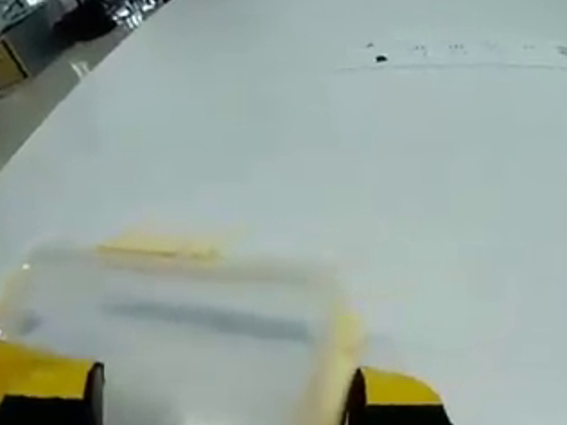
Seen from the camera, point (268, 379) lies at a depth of 14.9 cm.
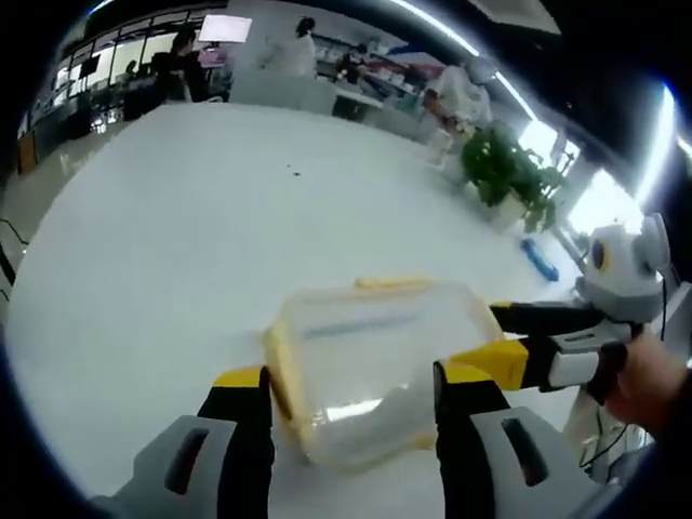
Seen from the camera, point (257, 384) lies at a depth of 8.3 cm.
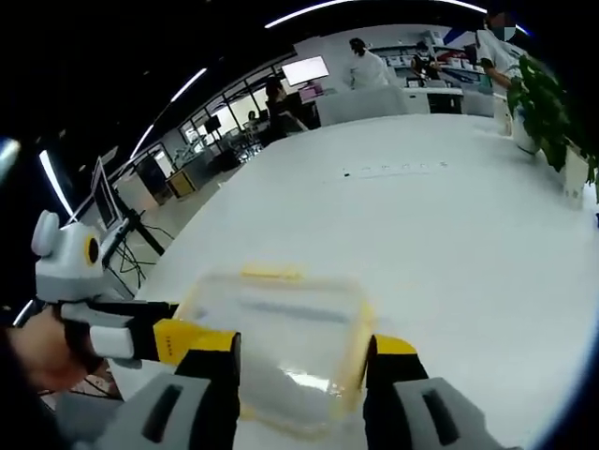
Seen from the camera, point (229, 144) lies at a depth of 459.2 cm.
